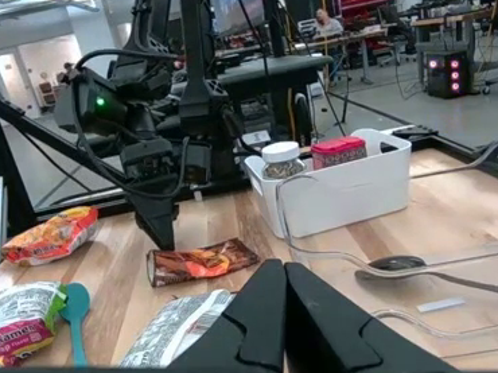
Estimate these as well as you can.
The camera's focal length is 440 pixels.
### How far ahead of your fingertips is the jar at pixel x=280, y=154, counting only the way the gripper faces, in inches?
16.2 in

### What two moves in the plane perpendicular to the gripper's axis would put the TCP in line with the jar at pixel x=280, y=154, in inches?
1.2 in right and 2.7 in down

